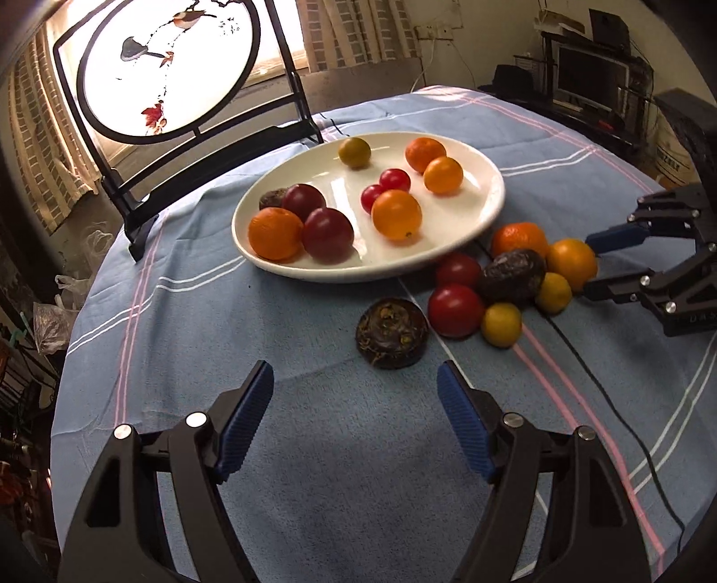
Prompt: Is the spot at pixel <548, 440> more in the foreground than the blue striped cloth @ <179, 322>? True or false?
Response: true

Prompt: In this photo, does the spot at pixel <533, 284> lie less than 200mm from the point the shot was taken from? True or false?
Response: true

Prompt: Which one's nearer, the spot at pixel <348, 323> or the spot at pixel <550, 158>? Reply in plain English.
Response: Should be the spot at pixel <348, 323>.

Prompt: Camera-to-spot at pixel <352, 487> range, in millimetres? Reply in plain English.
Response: The depth is 113mm.

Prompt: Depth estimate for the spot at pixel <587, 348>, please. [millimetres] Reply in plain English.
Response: I'd say 126mm.

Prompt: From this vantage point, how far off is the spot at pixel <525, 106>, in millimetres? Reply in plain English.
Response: It's roughly 800mm from the lens.

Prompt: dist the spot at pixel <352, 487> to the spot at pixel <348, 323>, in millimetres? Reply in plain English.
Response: That's roughly 101mm.

